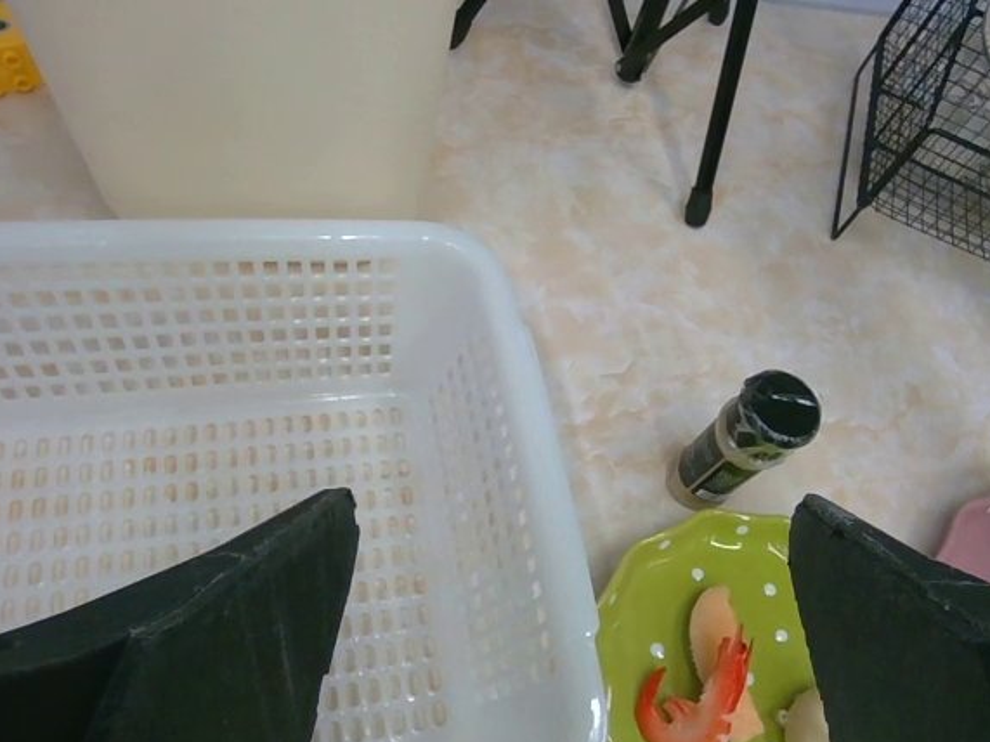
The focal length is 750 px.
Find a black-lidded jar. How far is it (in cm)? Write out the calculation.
Pixel: (765, 425)
Endpoints: (717, 417), (767, 467)
Apparent size = sqrt((767 - 717)**2 + (467 - 417)**2) = 71 px
Physical size ~ 3.5 cm
Depth = focal length * physical size / apparent size = 750 * 3.5 / 71 = 37.0 cm
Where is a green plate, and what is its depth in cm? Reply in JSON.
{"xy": [723, 546], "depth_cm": 42.4}
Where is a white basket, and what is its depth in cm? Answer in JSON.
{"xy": [106, 382], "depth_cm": 36.4}
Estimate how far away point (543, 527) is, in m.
0.302
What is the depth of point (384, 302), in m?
0.372
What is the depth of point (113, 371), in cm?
36.1
